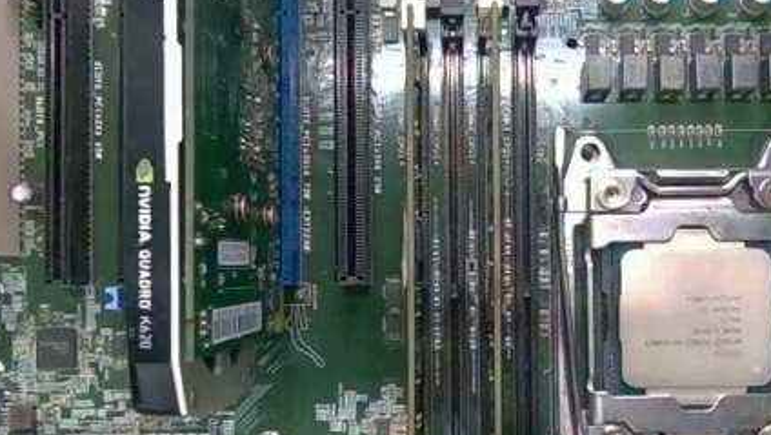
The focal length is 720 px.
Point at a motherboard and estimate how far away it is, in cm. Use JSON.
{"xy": [373, 177], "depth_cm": 20.7}
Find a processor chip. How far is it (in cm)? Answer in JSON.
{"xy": [697, 306], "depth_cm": 20.0}
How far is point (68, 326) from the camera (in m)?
0.207
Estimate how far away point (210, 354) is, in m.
0.146
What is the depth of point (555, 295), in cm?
20.6
